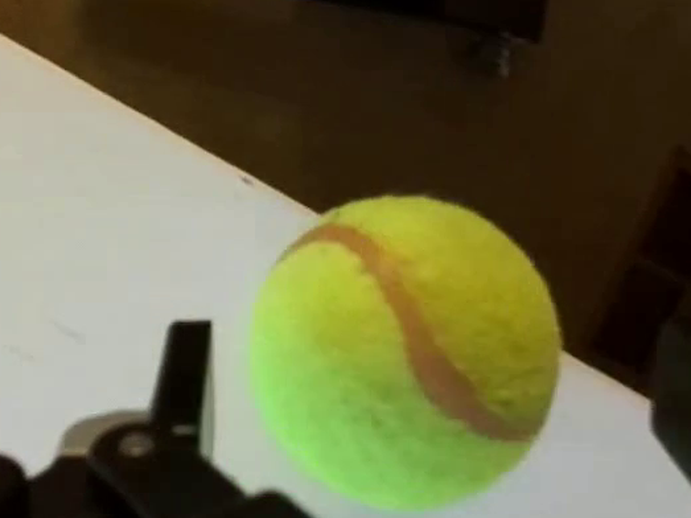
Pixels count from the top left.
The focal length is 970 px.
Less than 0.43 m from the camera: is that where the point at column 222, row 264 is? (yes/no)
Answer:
yes
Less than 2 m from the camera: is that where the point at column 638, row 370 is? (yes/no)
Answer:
yes
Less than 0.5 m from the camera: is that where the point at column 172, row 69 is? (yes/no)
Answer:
no
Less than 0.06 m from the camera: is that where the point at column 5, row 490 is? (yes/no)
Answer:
no
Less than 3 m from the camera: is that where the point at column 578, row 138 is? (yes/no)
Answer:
yes
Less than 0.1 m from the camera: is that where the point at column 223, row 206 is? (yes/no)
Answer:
no
